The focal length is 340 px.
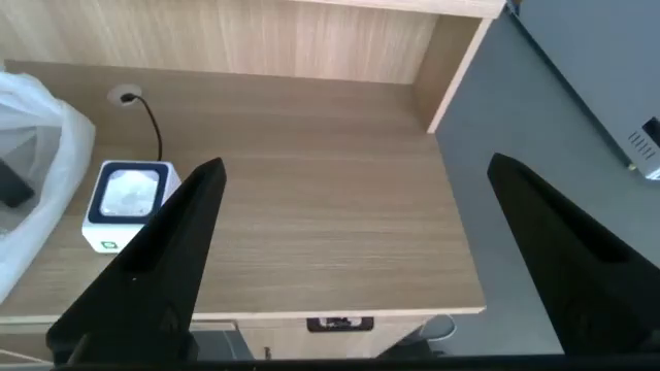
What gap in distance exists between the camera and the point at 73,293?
1.285 ft

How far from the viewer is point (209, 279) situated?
1.395 ft

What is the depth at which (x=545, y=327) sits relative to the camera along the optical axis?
115.2 cm
